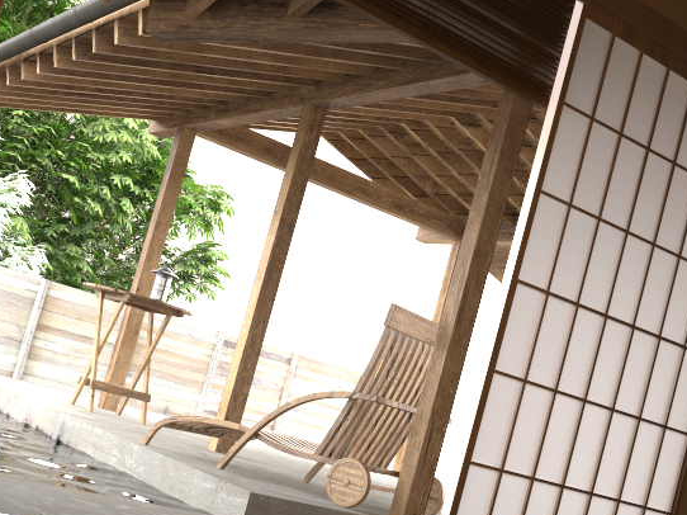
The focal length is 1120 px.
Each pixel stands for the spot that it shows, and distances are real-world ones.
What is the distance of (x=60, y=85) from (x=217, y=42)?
2.33 meters

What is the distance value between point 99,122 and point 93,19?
34.9 ft

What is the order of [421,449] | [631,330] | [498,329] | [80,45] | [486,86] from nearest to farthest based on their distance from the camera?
[498,329]
[631,330]
[421,449]
[80,45]
[486,86]

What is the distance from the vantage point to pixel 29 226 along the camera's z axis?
60.1ft

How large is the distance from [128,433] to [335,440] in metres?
1.42

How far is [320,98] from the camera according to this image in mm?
6148

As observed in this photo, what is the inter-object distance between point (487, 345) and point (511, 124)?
5.04ft

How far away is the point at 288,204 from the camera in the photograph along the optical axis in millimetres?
6159

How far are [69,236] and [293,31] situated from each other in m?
13.4

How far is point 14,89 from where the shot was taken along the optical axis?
686 centimetres

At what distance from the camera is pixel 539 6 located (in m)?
3.50

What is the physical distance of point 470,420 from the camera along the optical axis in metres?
3.33

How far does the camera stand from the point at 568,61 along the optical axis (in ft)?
11.4

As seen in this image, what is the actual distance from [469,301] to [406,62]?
4.73 ft

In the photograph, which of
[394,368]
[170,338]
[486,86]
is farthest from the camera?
[170,338]

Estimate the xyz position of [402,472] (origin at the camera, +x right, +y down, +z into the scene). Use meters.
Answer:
(0.24, 0.87, 4.52)

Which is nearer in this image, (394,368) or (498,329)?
(498,329)

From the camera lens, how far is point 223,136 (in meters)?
7.88

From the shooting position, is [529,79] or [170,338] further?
[170,338]

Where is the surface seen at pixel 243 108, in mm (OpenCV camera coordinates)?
(-587, -885, 6962)

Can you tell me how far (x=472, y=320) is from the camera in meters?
4.58

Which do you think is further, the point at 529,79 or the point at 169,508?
the point at 169,508

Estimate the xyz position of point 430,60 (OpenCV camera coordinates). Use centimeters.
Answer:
(40, -89, 520)
